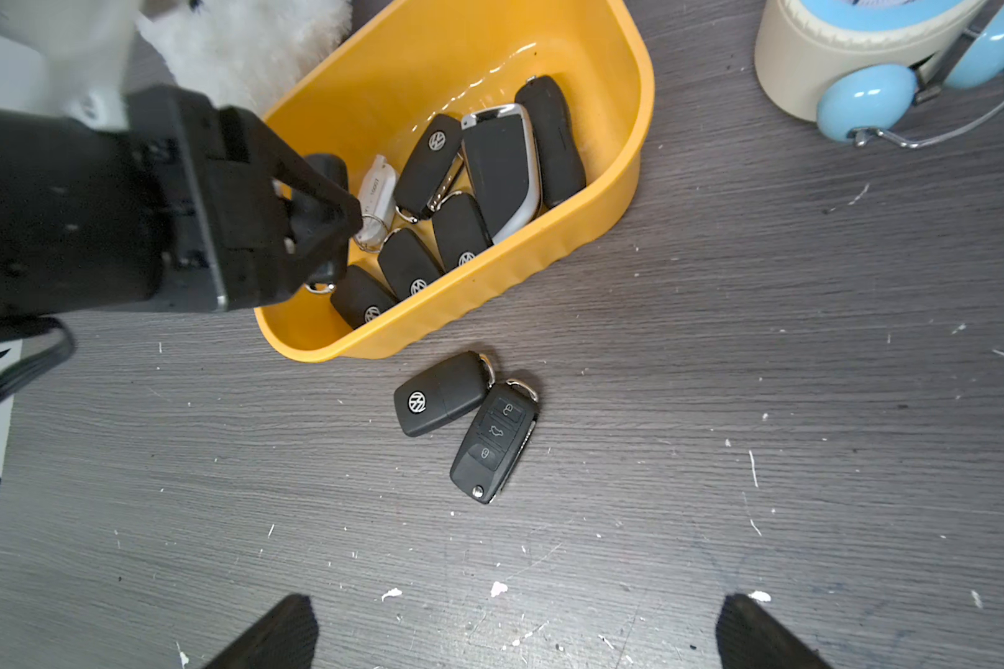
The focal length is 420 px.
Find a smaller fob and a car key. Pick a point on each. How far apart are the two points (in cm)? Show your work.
Smaller fob: at (461, 236), depth: about 25.9 cm
Car key: at (506, 417), depth: about 24.1 cm
Offset in the image plane: about 10.7 cm
Depth offset = 25.9 - 24.1 = 1.8 cm
Distance = sqrt(offset in the image plane^2 + depth offset^2) = sqrt(10.7^2 + 1.8^2) = 10.9 cm
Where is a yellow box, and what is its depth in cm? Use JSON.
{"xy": [440, 55], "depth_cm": 25.6}
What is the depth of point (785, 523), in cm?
20.1
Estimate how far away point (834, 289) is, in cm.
20.4
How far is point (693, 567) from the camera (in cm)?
21.3
